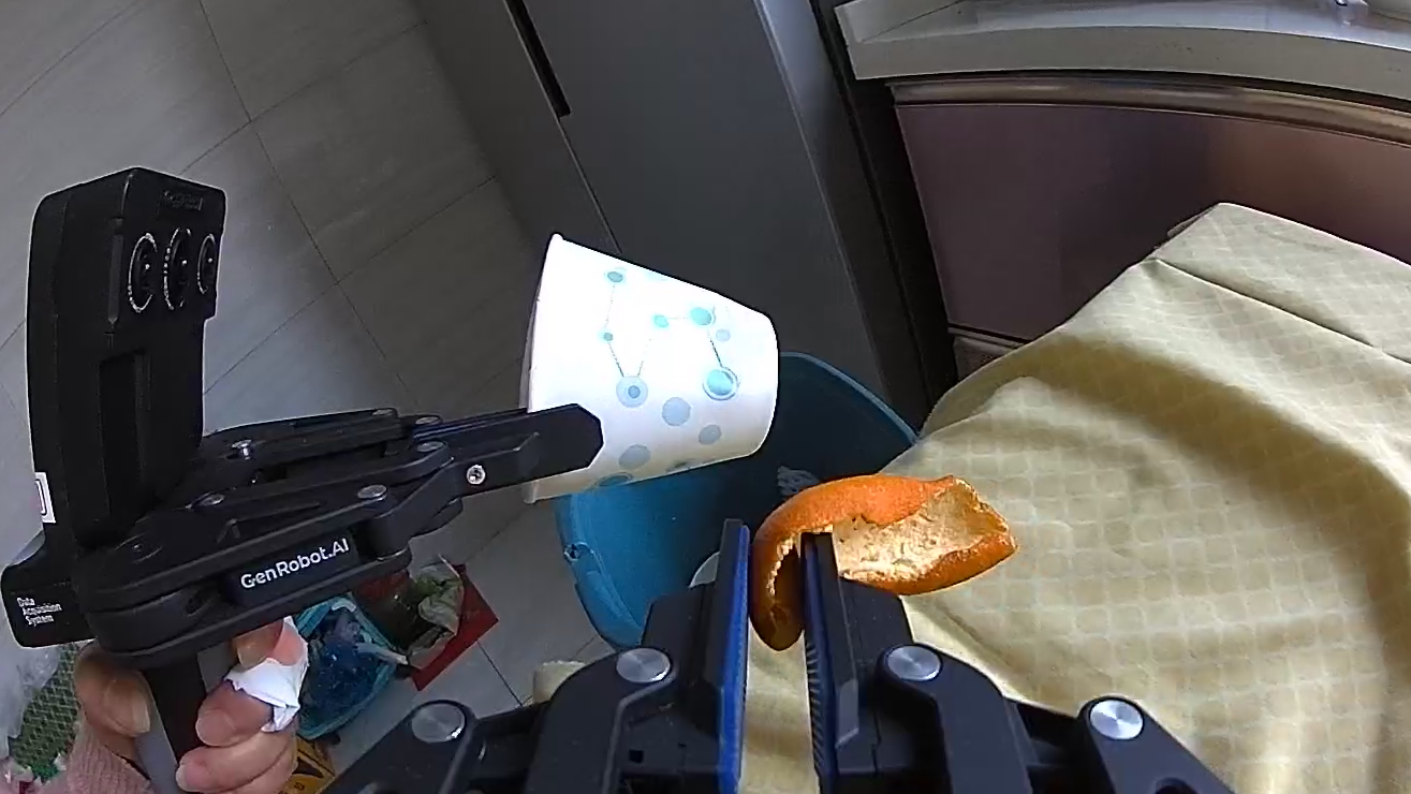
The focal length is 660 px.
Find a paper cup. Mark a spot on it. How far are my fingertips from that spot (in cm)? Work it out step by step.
Where the fingertips would meet: pixel (774, 560), depth: about 12.9 cm
Paper cup: pixel (665, 358), depth: about 20.3 cm
Forward = object depth - fingertip depth = 20.3 - 12.9 = 7.4 cm
Right of the fingertips: about -3.3 cm
Down from the fingertips: about -4.3 cm
Total distance = sqrt(forward^2 + right^2 + down^2) = sqrt(7.4^2 + (-3.3)^2 + (-4.3)^2) = 9.2 cm
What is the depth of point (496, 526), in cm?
150.9
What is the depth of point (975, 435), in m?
0.262
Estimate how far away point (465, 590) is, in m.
1.330
